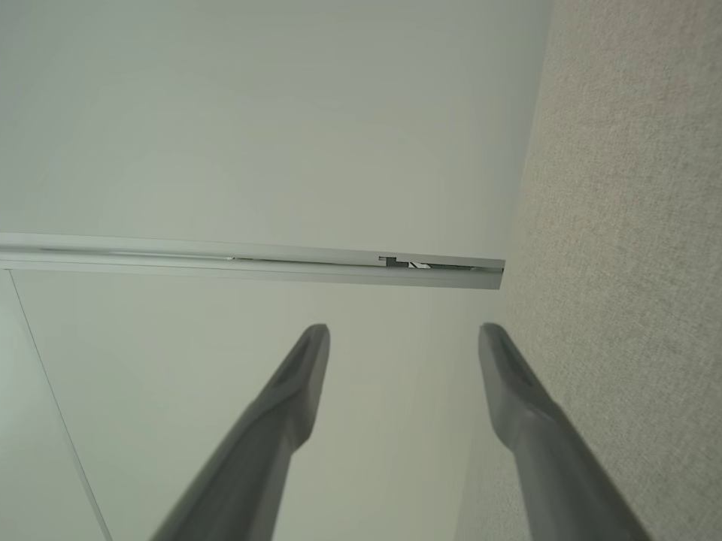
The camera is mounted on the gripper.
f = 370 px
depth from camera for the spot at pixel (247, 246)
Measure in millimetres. About 755 millimetres
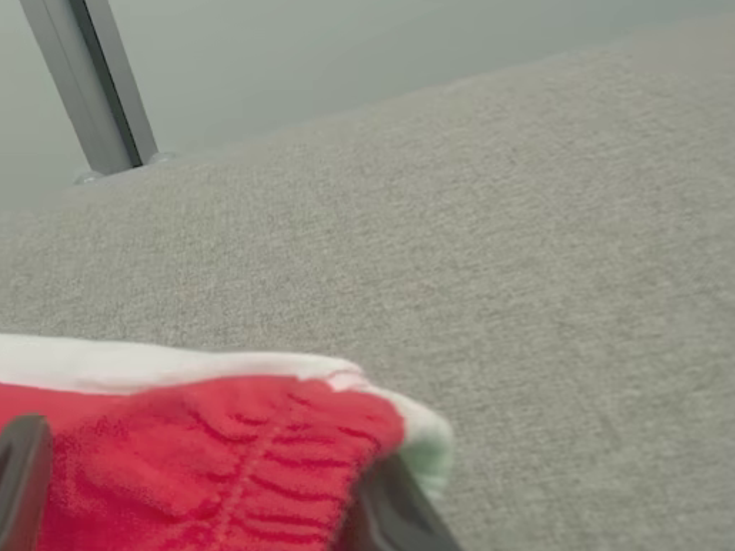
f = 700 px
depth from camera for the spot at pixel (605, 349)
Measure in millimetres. About 168 millimetres
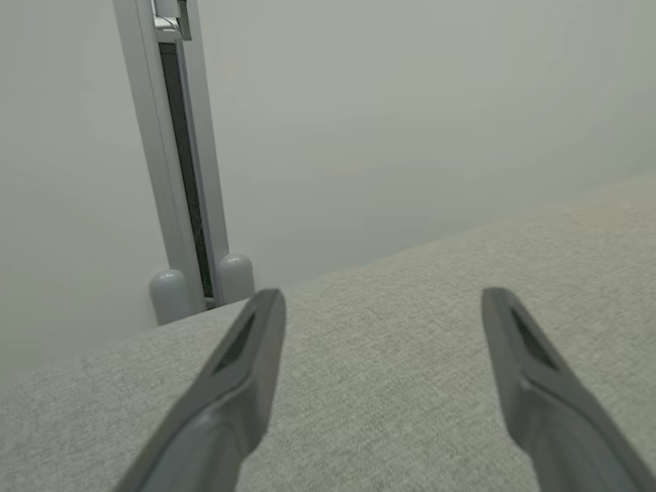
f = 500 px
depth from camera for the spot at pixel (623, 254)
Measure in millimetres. About 291 millimetres
